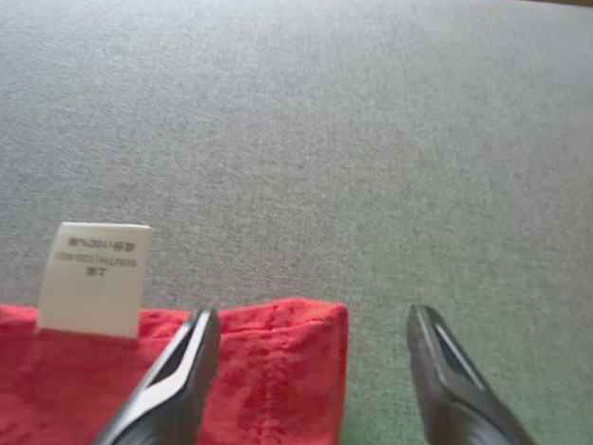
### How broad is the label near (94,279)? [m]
0.028m

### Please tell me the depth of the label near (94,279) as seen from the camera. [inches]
5.1in

